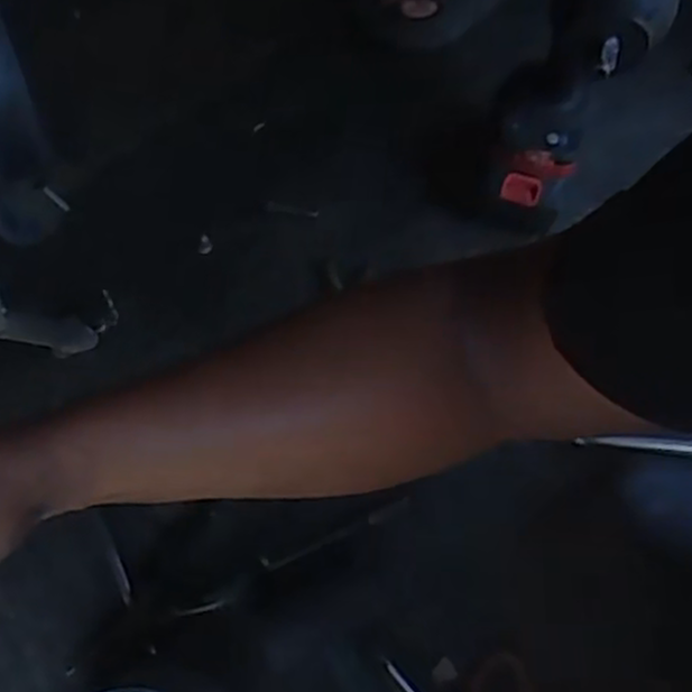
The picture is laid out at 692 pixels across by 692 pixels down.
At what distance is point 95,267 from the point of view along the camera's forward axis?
0.701 m

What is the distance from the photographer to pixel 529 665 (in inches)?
23.05

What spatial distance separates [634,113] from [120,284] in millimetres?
520

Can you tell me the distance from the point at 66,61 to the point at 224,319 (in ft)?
1.052

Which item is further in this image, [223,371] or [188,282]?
[188,282]

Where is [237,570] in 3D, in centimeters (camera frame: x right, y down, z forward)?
(-7.8, 15.6, 59.2)

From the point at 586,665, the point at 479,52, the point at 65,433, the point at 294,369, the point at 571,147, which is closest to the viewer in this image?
the point at 65,433

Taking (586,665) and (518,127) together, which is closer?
(586,665)

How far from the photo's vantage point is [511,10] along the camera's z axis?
871 millimetres

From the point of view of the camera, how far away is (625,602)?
57.6 centimetres

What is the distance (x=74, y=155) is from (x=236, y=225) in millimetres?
247

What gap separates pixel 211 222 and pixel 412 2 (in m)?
0.299

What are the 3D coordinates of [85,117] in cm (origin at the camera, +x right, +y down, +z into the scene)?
(-26.6, -23.6, 83.2)

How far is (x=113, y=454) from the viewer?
344 mm

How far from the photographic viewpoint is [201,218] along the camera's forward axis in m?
0.724

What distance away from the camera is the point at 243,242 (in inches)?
28.58

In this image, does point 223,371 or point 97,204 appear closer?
point 223,371

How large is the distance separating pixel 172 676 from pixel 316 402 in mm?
301

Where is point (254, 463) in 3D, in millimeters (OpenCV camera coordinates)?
(-42, 52, 379)

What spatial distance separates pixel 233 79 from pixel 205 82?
0.029 metres

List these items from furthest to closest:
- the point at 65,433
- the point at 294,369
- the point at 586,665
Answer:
the point at 586,665 > the point at 294,369 > the point at 65,433

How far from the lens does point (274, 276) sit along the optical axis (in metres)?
0.726

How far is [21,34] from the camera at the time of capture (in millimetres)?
758
